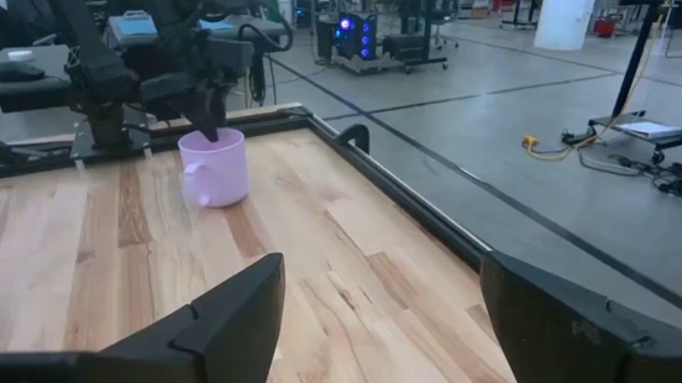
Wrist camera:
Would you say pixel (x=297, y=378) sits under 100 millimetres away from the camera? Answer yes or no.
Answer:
no
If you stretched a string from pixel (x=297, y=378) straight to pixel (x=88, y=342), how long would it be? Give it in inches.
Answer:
7.8
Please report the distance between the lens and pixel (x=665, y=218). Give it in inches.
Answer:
82.3
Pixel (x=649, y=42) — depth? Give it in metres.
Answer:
2.917
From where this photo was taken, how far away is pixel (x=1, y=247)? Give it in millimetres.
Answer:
486
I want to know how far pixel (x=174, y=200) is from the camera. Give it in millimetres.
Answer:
586
